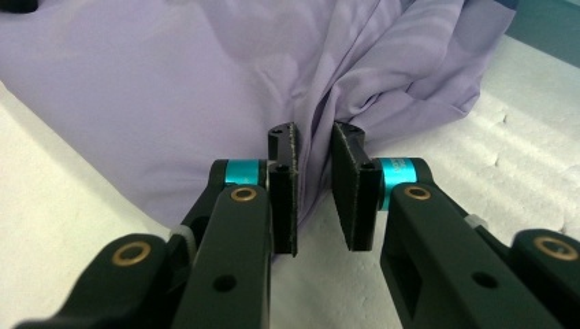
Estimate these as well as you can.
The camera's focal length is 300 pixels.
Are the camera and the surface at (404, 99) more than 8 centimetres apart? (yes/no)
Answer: yes
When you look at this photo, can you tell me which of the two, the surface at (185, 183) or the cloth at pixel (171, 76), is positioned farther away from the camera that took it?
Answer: Of the surface at (185, 183) and the cloth at pixel (171, 76), the more distant from the viewpoint is the cloth at pixel (171, 76).
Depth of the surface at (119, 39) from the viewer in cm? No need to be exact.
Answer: The camera is separated from the surface at (119, 39) by 14 centimetres.
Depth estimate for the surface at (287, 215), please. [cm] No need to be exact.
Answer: The surface at (287, 215) appears at a camera distance of 7 centimetres.
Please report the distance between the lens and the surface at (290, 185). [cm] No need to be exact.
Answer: Relative to the camera, the surface at (290, 185) sits at a depth of 7 centimetres.
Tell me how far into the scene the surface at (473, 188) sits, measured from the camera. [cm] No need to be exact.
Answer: The surface at (473, 188) is at a depth of 10 centimetres.
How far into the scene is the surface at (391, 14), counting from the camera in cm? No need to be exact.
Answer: The camera's distance to the surface at (391, 14) comes out to 12 centimetres.
